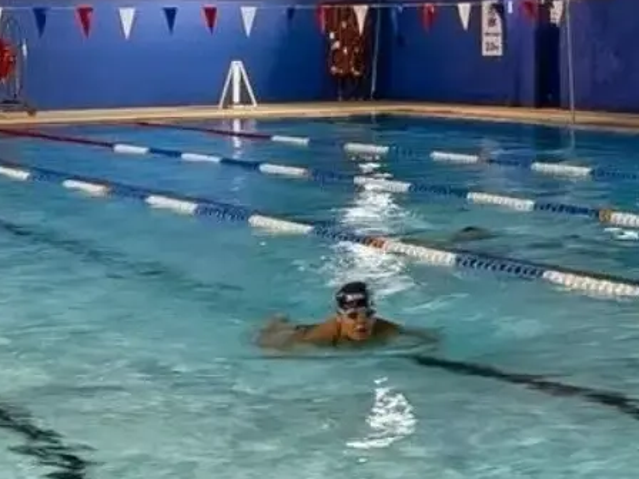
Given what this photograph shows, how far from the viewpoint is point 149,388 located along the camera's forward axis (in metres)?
6.47

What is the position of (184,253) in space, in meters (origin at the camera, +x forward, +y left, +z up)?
(10.16, 0.77, -0.08)

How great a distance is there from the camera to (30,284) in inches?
359

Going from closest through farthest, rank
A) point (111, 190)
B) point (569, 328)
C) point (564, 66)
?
point (569, 328)
point (111, 190)
point (564, 66)

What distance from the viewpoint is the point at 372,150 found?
17.7 m

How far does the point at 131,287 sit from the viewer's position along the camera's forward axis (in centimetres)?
896

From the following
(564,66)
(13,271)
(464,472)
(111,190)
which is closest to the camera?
(464,472)

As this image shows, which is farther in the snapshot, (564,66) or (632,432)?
(564,66)

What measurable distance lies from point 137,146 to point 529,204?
7.05 metres

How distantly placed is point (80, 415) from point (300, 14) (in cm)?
2038

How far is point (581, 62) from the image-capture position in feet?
76.1

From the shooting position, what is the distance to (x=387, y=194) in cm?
1336

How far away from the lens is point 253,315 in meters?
8.02

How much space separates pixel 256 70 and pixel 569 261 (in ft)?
55.1

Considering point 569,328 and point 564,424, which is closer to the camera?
point 564,424

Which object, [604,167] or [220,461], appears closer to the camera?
[220,461]

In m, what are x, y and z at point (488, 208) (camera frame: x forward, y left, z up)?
(12.27, -1.20, 0.22)

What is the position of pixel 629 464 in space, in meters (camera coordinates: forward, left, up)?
(5.20, -0.94, -0.69)

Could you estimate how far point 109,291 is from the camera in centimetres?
884

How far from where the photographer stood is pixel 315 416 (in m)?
5.92

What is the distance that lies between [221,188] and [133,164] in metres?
2.49

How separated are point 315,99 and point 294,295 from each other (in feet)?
59.4

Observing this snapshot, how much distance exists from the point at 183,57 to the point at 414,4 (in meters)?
3.50
